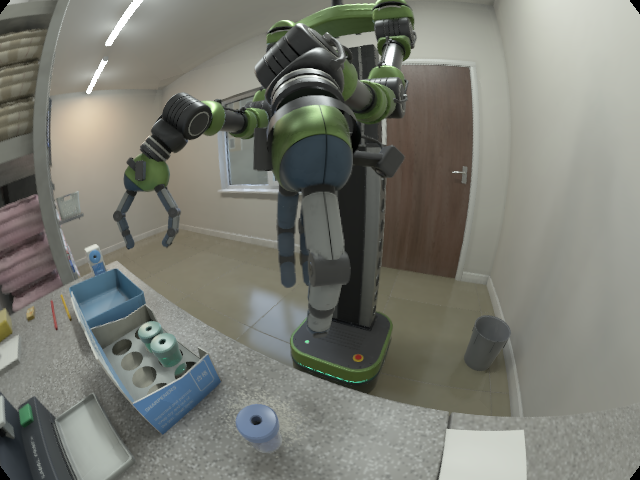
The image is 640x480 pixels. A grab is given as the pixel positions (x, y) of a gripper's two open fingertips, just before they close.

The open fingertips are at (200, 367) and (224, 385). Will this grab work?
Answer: No

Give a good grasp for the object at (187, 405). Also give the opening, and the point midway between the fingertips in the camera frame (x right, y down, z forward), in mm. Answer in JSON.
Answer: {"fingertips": [[94, 388], [127, 363]], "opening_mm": 43, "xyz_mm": [-180, 118, 122]}

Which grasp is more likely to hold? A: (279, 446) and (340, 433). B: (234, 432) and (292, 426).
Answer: B

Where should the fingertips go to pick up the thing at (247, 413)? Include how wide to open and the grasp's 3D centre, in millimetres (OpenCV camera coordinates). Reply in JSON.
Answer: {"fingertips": [[234, 444], [290, 422]], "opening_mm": 59, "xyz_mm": [-53, 180, 162]}

